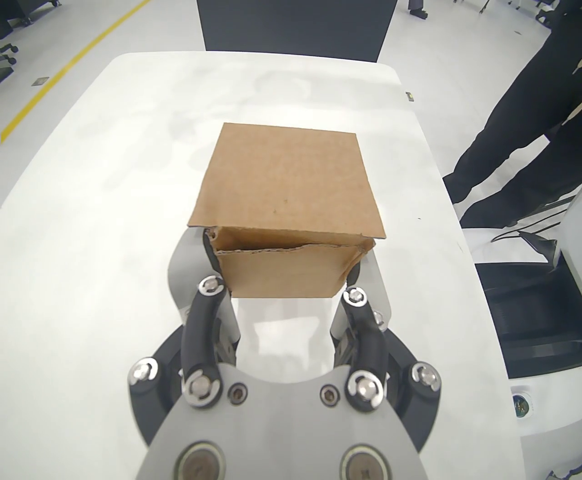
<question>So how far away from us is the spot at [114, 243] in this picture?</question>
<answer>About 23.9 centimeters.</answer>
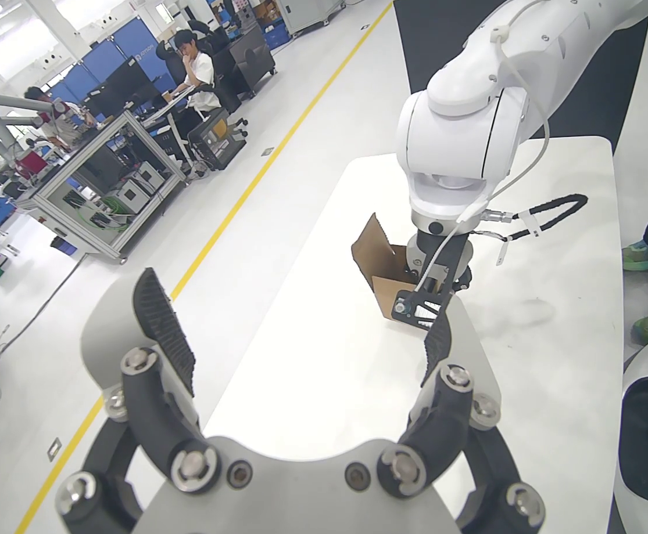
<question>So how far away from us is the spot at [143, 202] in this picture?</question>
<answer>About 268.6 centimeters.</answer>
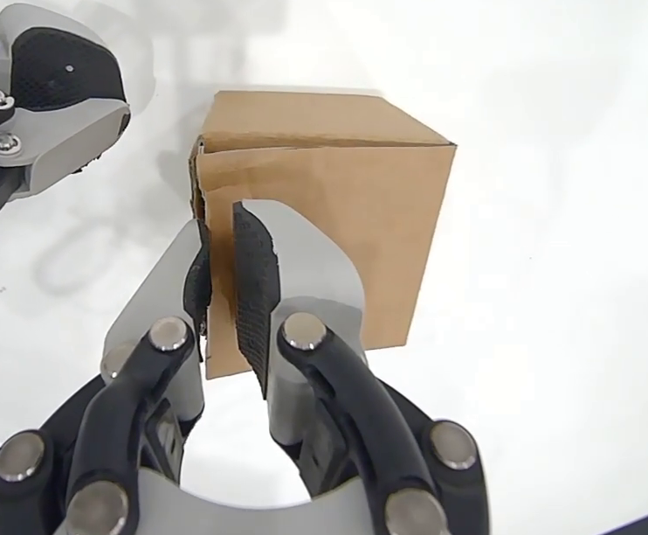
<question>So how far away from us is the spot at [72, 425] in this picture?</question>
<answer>About 7.4 centimeters.</answer>
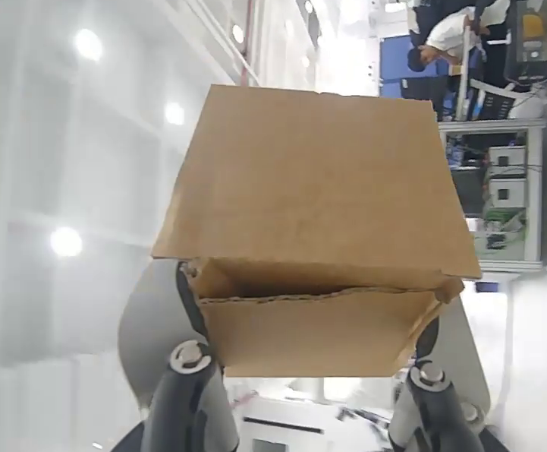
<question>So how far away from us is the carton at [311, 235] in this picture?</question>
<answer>About 9.0 centimeters.</answer>
